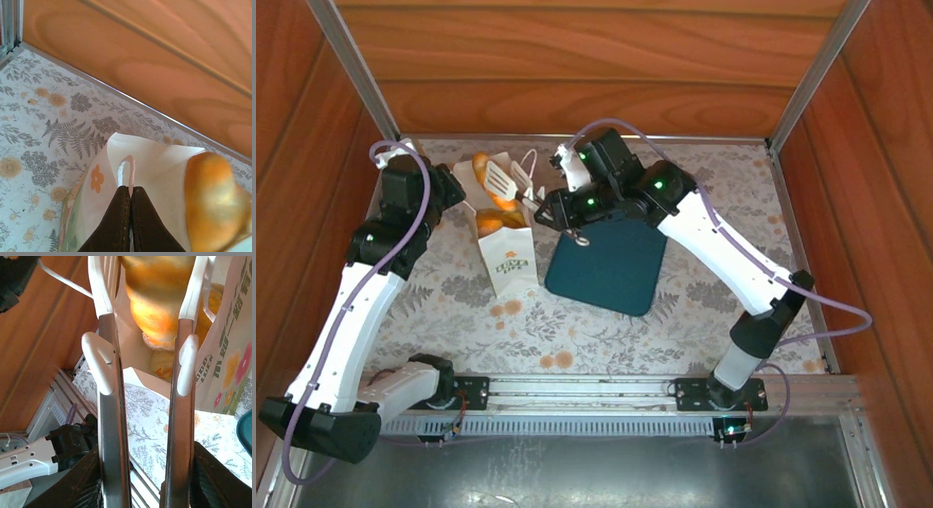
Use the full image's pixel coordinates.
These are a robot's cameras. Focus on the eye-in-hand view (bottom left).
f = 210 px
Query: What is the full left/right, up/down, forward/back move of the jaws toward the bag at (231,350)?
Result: Expressed in the hand's own frame, the displacement to the bag at (231,350) is 3.8 inches right, 0.1 inches up and 6.0 inches forward.
